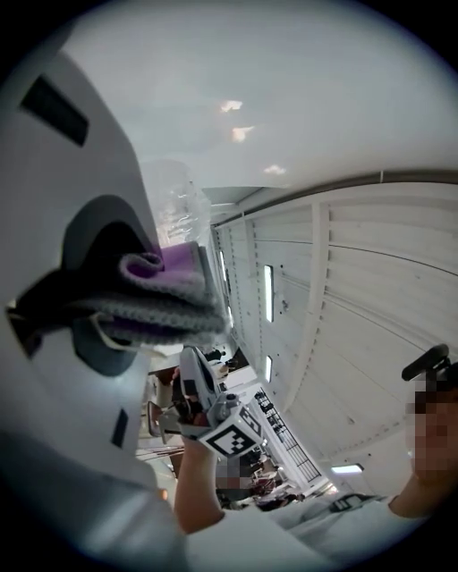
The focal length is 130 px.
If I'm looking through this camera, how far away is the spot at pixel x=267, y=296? Somewhere near 2.48 meters.
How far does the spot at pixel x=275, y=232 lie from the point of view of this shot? About 2.29 meters from the camera.
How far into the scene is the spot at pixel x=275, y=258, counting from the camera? I'd say 2.49 meters.
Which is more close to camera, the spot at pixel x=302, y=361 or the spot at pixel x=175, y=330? The spot at pixel x=175, y=330 is in front.
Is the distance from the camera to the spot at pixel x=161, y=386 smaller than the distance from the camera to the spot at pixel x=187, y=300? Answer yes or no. no
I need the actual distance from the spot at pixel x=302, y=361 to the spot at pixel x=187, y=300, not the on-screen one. I get 2.80 meters.
